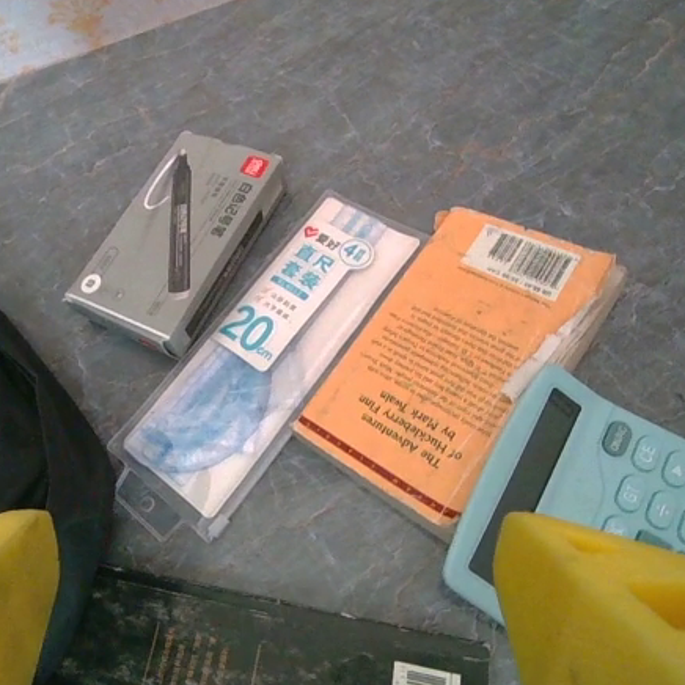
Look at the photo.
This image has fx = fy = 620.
Locate the pen box with one point. Format: JSON -> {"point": [178, 242]}
Find a ruler pack and give the pixel. Format: JSON -> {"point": [261, 354]}
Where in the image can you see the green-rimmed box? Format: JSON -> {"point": null}
Point to an orange book, then give the depth in cm. Format: JSON -> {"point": [457, 354], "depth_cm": 33.2}
